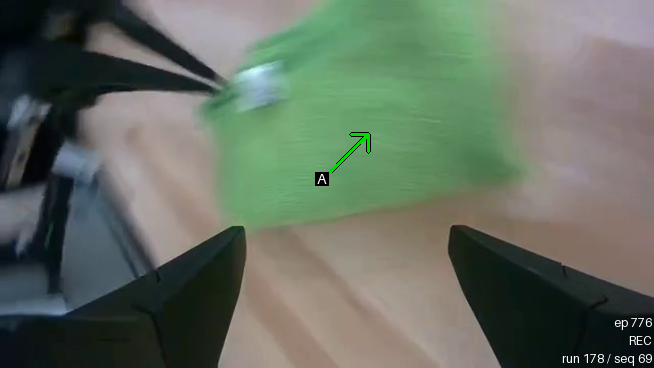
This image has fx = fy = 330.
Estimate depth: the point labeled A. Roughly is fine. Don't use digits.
six inches

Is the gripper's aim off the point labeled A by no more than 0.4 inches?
no

